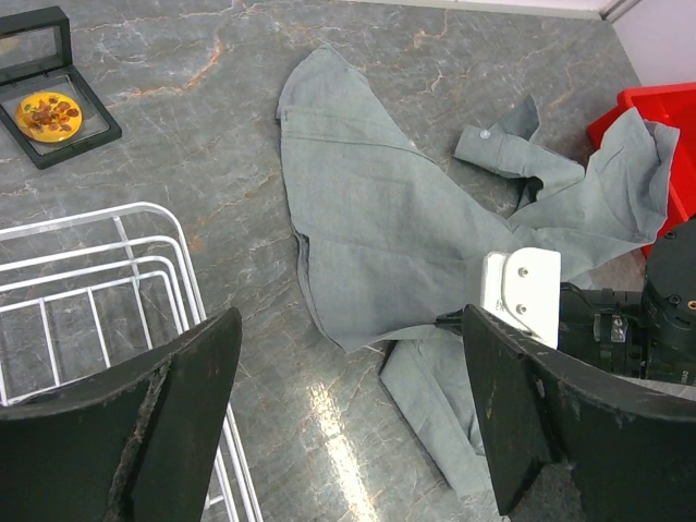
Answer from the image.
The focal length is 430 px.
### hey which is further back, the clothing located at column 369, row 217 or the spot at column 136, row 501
the clothing located at column 369, row 217

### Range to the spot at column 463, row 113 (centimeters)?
55.0 centimeters

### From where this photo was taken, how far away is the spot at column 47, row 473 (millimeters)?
59 millimeters

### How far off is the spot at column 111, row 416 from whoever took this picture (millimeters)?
72 millimeters

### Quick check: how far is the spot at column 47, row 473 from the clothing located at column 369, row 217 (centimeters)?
39.9 centimeters

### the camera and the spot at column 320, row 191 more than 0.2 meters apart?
yes

